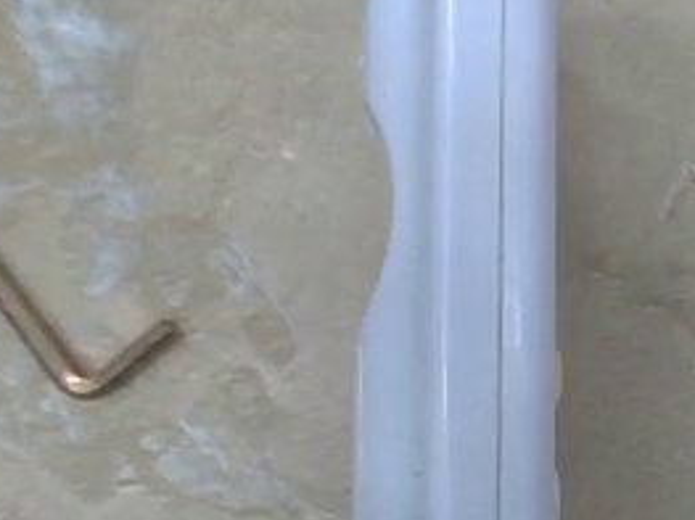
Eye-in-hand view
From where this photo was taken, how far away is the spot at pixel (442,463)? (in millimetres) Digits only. 116
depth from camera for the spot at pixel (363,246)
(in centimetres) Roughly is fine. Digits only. 19
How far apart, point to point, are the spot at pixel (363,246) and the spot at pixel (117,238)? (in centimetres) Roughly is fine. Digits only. 4
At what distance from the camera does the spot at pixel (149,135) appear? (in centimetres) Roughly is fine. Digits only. 20
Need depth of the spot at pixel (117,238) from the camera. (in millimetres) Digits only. 196
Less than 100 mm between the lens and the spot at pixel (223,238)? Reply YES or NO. NO
